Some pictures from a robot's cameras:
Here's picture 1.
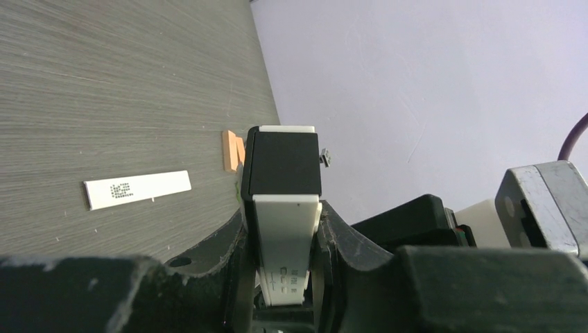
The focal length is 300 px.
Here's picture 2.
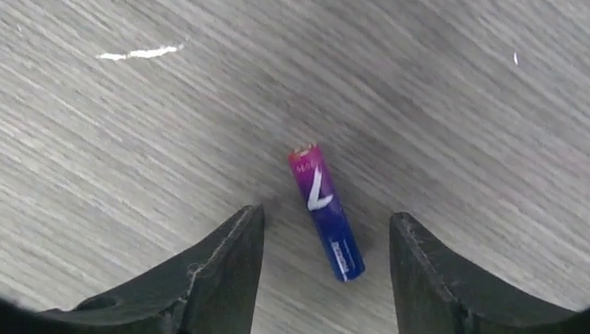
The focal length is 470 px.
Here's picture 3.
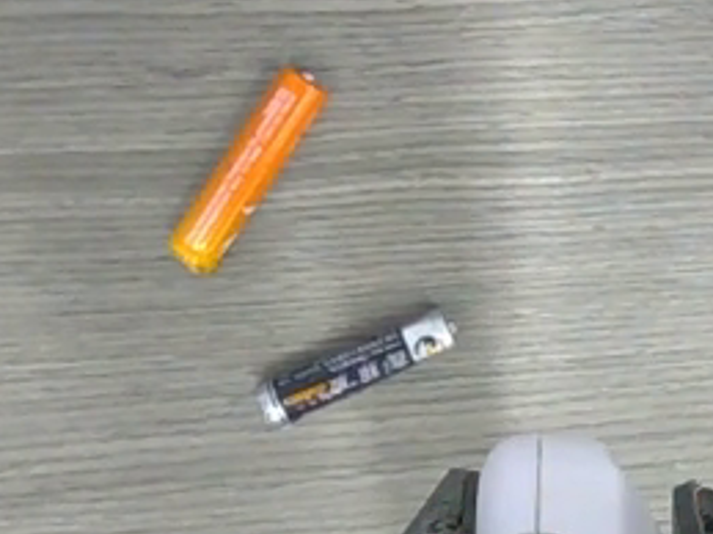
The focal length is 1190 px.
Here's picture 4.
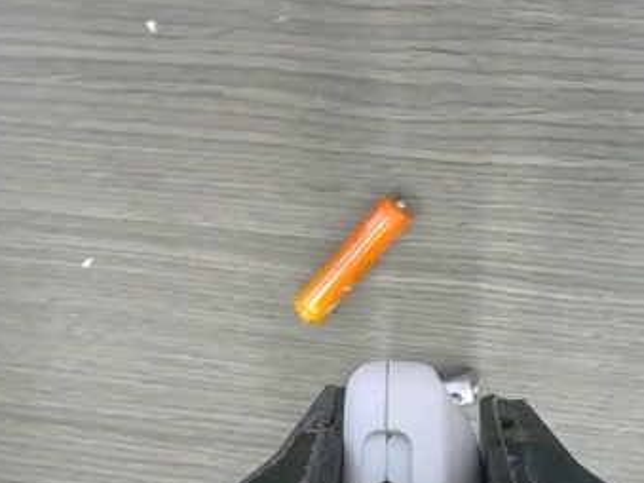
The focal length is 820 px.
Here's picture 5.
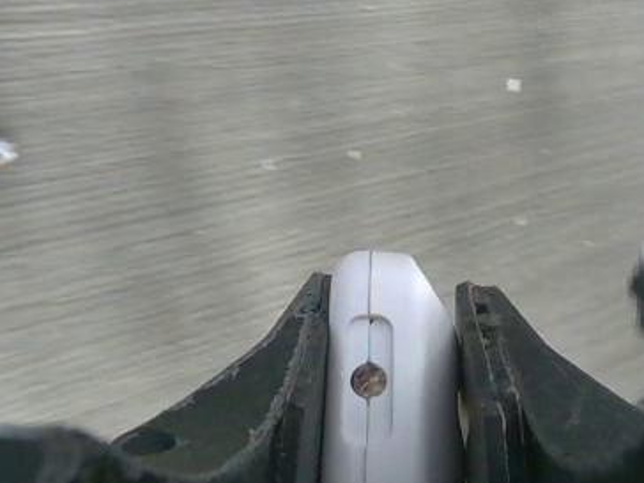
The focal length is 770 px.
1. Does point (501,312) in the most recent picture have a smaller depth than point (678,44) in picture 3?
Yes
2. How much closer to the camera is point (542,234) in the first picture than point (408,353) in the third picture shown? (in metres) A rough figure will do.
0.13 metres
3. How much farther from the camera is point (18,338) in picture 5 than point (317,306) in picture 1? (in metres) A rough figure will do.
0.14 metres
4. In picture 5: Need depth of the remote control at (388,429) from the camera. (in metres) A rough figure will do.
0.11 metres
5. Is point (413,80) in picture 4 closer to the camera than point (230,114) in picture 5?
Yes
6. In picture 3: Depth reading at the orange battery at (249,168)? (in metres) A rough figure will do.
0.24 metres
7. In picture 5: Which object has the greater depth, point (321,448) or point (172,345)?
Point (172,345)
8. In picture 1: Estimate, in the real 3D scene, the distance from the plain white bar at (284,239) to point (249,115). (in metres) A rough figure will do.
0.60 metres
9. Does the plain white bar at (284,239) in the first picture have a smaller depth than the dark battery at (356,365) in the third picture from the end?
Yes
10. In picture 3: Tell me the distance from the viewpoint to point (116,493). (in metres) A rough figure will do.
0.27 metres
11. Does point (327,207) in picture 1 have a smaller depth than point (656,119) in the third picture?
Yes
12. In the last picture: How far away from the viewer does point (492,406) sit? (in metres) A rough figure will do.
0.09 metres
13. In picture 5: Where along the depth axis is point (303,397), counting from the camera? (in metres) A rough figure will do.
0.09 metres
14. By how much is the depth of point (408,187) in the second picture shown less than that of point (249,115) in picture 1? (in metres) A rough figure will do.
0.53 metres
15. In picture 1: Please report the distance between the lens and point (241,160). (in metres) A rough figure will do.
0.56 metres
